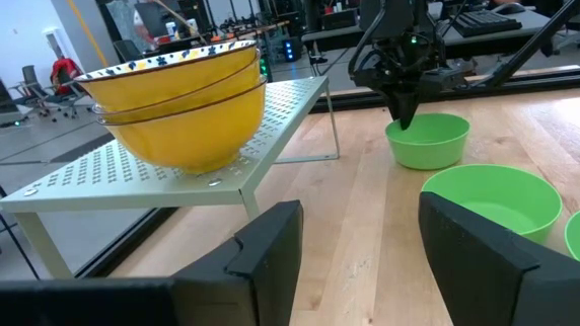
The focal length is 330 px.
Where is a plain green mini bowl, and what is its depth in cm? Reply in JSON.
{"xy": [499, 190], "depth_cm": 34.7}
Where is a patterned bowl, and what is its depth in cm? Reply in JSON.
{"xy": [143, 82], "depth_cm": 18.2}
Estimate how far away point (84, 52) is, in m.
3.906
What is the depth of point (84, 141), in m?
3.750
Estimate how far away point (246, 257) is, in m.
0.065
